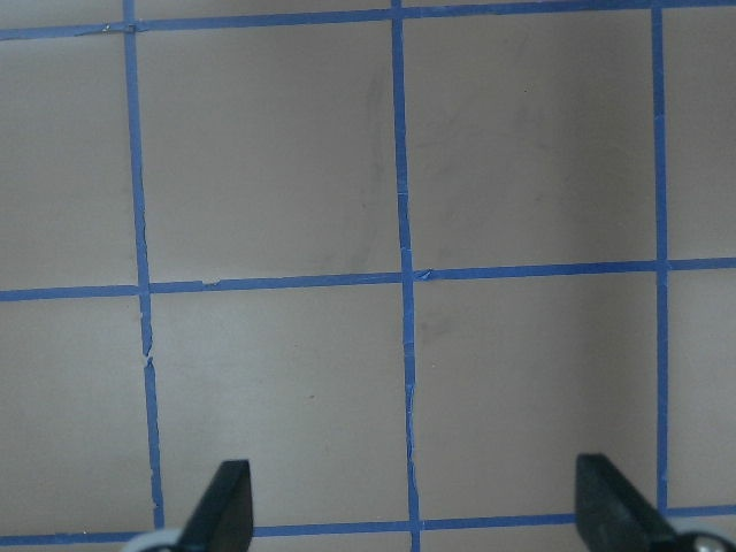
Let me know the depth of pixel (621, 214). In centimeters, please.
48.9 cm
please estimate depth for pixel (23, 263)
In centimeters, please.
49.0 cm
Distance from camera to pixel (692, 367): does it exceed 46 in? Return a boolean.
false
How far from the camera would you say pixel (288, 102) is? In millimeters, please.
482 mm
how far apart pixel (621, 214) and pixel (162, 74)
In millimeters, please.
436 mm
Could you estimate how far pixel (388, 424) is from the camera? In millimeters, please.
500 mm
